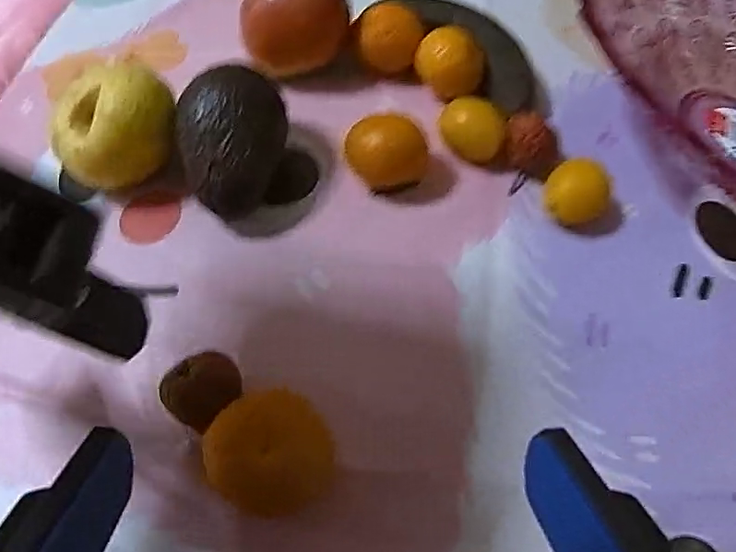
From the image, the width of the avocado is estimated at 5 cm.
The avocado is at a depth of 25 cm.
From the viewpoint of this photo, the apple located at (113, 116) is 25 cm away.
